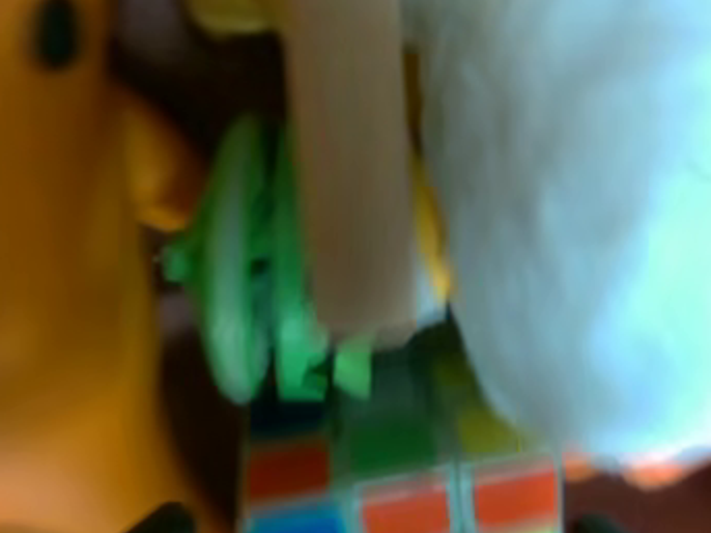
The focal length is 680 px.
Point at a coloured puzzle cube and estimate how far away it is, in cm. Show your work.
Position in the image: (405, 500)
Endpoints: (243, 508), (560, 508)
Size in pixels = 560 − 243 = 317 px
Physical size ≈ 5.4 cm
Depth = focal length × physical size ÷ size in pixels = 680 × 5.4 ÷ 317 = 11.6 cm
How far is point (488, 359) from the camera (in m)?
0.10
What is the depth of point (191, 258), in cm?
10.6
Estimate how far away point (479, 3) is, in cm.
8.0
